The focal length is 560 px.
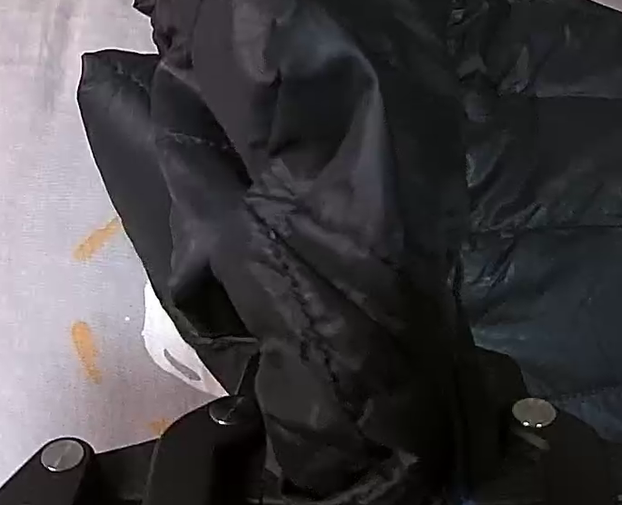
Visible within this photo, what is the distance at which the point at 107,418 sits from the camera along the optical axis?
0.460 feet

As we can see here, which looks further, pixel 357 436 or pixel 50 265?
pixel 50 265

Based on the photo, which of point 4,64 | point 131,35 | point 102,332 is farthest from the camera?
point 131,35

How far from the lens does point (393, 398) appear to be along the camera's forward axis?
78mm

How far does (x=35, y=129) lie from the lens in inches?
6.86

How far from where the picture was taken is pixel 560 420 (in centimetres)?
7.7

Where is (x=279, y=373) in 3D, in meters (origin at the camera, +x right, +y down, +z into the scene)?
(-0.005, 0.018, 0.082)

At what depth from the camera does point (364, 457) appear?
0.255 feet

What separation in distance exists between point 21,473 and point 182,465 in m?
0.024

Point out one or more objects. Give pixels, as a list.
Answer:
- jacket (469, 146)

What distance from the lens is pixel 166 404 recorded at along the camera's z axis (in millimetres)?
147

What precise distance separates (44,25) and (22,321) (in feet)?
0.412

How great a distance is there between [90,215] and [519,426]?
140mm

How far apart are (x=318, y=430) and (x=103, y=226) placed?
11.6cm

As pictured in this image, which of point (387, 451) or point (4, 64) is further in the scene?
point (4, 64)

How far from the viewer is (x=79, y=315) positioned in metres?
0.151

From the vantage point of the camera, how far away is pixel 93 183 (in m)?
0.172

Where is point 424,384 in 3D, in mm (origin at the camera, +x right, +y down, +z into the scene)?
(17, 20, 81)
